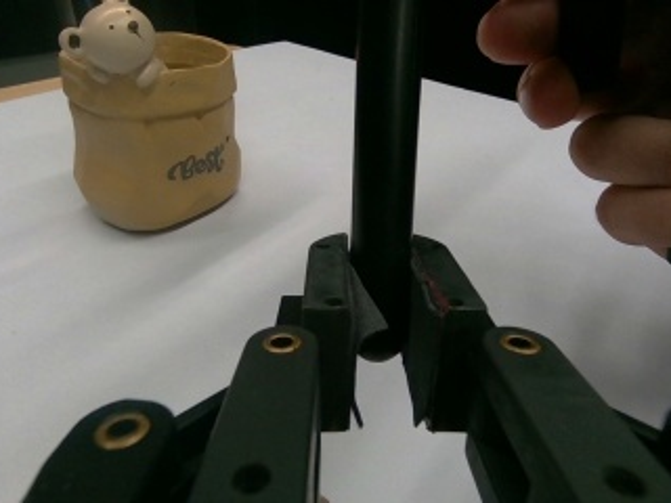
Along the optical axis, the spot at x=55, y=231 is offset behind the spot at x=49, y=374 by 65 mm.
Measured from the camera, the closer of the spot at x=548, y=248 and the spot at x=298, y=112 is the spot at x=548, y=248.
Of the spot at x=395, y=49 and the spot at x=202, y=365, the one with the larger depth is the spot at x=202, y=365.
